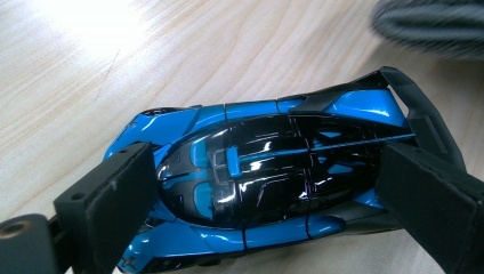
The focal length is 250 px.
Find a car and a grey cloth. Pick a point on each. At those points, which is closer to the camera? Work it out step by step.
Car: pixel (267, 163), depth ≈ 9.2 cm
Grey cloth: pixel (437, 25), depth ≈ 11.2 cm
Depths: 9.2 < 11.2
Closer to the camera: car
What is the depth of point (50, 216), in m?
0.115
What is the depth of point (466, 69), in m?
0.157
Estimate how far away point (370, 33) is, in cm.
16.8
